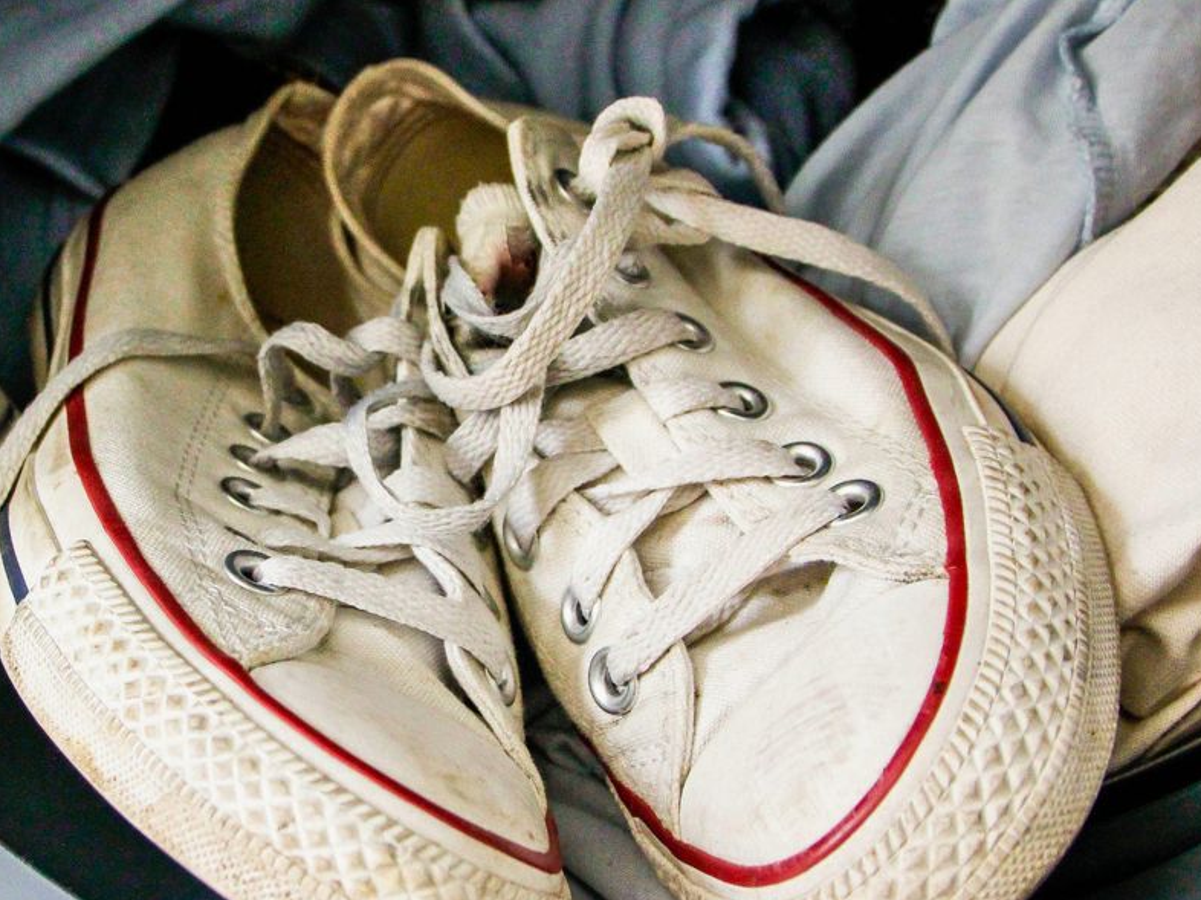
Operator: distance from camera to the canvas sneaker near 272,593?
Robot: Roughly 38 centimetres.
Operator: Distance, the shoelace near 275,569 to the untied shoelace near 616,346?
Robot: Roughly 10 centimetres.
Operator: How far does point 1122,124 lie from the point of view of this shot?
Robot: Roughly 44 centimetres.
Operator: Length of the straight line joining point 874,793 and point 443,543?
Robot: Roughly 12 centimetres.
Operator: How far away from the viewer does the untied shoelace near 616,346 sit?
Robot: Roughly 42 centimetres.
Operator: For this image, is the camera closer to point 874,793 or not, when compared with the shoelace near 275,569?
Robot: Yes.
Operator: What distance is point 682,408 from the camera at?
Robot: Roughly 41 centimetres.
Operator: Can you tell if point 443,543 is more than 31 centimetres away from the camera?
Robot: Yes.
